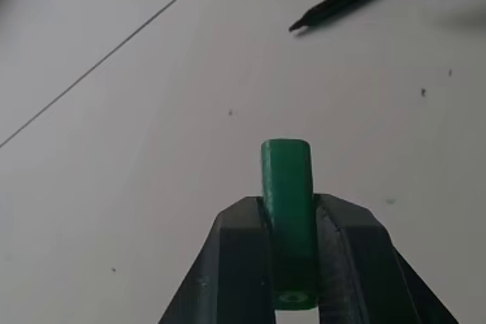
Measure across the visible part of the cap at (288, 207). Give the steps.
Physical size ≈ 3.2 cm
Edge pixels: (284, 140), (296, 310)
Size in the image = √((296 − 284)² + (310 − 140)²) = 170 px
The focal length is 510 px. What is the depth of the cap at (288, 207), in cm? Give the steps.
Distance = focal length × physical size / size in the image = 510 × 3.2 / 170 = 9.6 cm
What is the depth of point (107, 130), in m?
0.25
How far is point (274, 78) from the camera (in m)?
0.26
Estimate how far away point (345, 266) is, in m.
0.07
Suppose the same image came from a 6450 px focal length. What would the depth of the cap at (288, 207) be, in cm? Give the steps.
Distance = focal length × physical size / size in the image = 6450 × 3.2 / 170 = 121.4 cm
